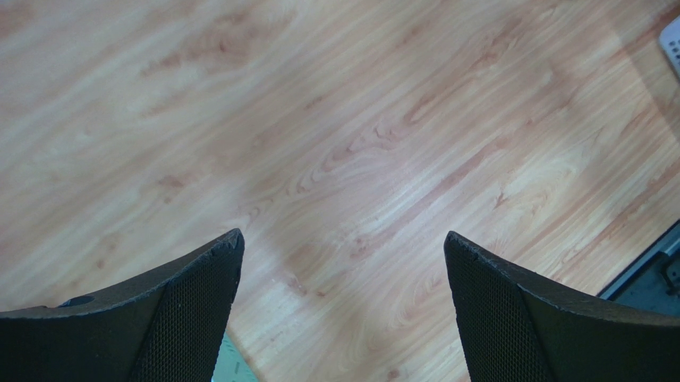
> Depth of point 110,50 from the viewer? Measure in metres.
0.361 metres
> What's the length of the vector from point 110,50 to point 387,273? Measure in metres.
0.396 metres
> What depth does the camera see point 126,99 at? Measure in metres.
0.365 metres
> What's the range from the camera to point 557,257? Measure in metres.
0.470 metres
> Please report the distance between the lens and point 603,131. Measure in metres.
0.476 metres
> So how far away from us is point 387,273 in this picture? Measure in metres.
0.426 metres
